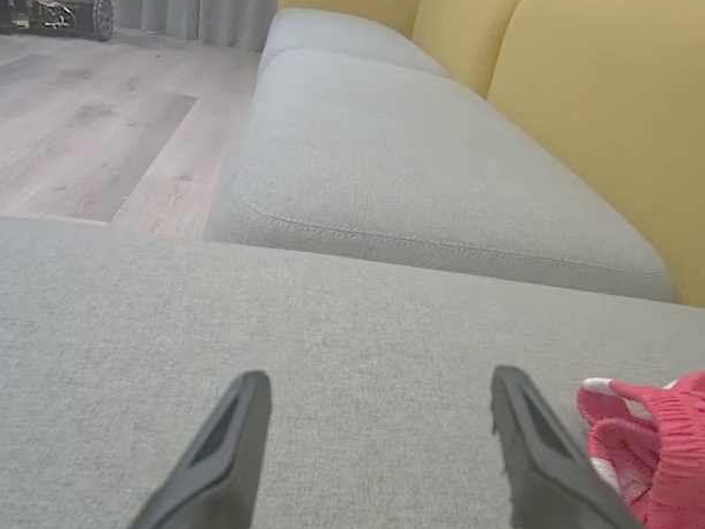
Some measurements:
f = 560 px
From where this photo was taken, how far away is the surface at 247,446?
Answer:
approximately 8.5 centimeters
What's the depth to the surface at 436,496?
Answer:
approximately 22.7 centimeters
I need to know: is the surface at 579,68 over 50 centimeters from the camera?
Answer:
yes
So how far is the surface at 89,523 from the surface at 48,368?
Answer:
approximately 9.7 centimeters
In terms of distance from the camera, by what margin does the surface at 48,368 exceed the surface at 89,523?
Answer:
approximately 7.1 centimeters
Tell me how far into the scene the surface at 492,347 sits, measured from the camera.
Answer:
approximately 33.9 centimeters
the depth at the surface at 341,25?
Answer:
approximately 220.6 centimeters
